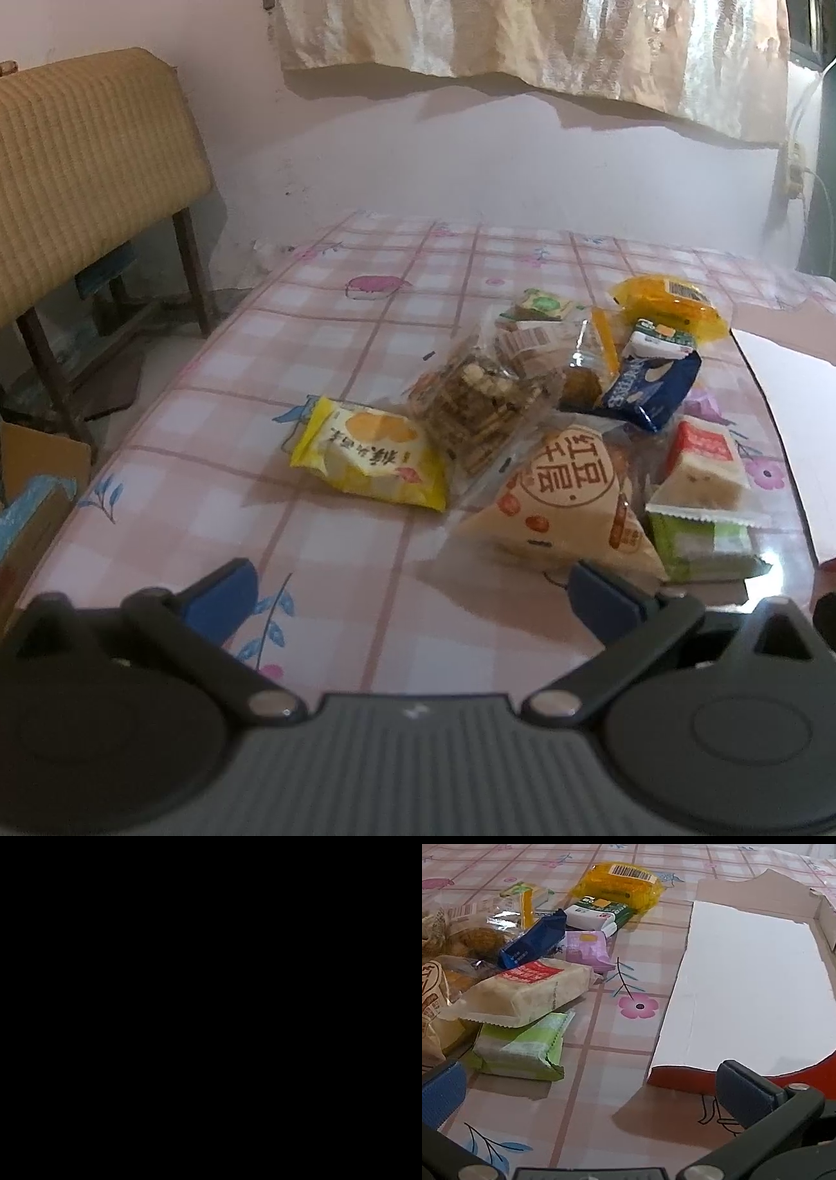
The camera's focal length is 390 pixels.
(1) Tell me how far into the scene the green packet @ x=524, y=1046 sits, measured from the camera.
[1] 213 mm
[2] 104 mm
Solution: [1]
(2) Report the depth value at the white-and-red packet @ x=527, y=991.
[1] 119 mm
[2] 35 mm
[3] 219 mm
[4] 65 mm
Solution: [3]
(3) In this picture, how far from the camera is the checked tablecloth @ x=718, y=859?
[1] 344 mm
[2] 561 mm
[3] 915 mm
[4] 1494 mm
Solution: [2]
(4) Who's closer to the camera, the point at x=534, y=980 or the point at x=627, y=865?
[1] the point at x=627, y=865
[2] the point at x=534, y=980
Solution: [2]
